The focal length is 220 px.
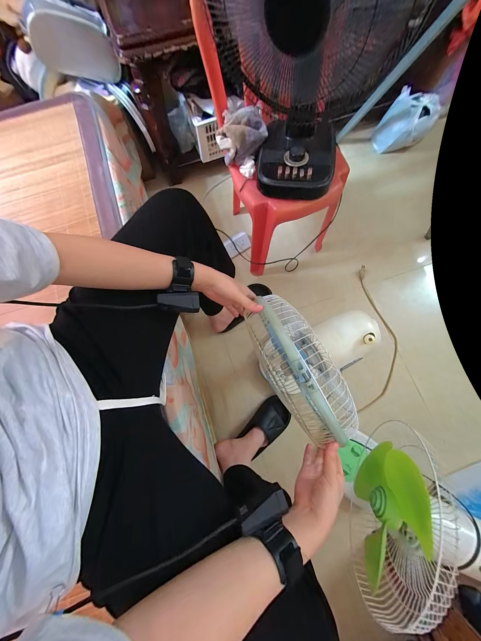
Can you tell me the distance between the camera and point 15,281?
9.17 inches

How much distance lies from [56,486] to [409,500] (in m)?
0.541

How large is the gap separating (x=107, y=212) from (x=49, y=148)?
0.272 m

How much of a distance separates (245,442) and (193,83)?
1.234 meters

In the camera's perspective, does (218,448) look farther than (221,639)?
Yes

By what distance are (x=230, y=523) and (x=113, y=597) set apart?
13.8 cm

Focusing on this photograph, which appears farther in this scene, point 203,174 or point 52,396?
point 203,174

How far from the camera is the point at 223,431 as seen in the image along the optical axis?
29.40 inches

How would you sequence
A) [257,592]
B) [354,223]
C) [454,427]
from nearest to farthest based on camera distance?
[257,592], [454,427], [354,223]

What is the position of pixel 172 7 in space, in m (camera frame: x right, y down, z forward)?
(-0.189, -0.865, 0.600)

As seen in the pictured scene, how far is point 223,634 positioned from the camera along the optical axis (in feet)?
0.713

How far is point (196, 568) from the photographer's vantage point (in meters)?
0.257

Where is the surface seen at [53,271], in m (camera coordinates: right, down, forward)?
(-0.237, -0.063, 0.276)

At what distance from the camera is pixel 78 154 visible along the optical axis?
1.932 ft

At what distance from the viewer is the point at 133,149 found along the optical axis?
801 mm

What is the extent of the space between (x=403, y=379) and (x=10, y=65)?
62.64 inches

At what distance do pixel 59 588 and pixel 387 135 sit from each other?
1.520 meters

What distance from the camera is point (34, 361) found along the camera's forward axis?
28.8 cm

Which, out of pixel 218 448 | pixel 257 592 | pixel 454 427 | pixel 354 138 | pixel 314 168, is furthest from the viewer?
pixel 354 138

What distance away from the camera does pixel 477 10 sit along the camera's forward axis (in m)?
0.706

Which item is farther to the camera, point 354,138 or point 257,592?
point 354,138

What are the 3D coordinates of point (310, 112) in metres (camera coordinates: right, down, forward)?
(0.165, -0.491, 0.513)

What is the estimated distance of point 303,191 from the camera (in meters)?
0.545
